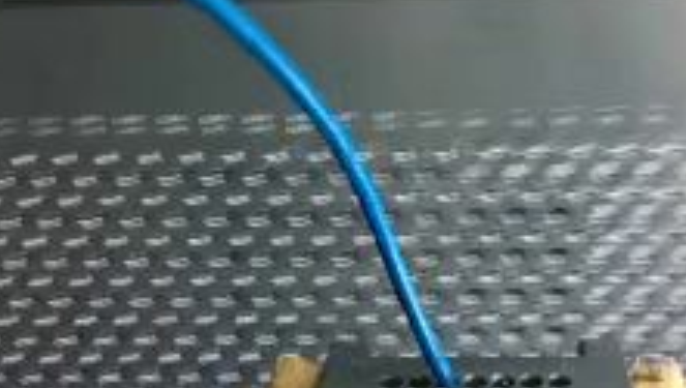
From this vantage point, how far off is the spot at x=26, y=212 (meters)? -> About 0.469 meters
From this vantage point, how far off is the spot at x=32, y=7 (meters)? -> About 0.445 meters
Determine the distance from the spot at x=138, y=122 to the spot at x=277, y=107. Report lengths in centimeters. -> About 6.6 centimeters
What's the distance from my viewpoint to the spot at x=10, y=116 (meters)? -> About 0.459 meters
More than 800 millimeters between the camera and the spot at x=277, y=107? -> No
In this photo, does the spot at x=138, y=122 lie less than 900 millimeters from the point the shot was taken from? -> Yes
